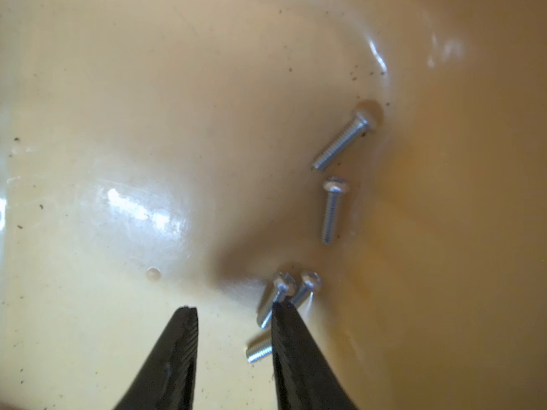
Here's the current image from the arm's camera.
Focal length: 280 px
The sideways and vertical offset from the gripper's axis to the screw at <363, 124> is 4 cm to the right and 6 cm up.
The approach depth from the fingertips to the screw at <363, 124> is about 3 cm.
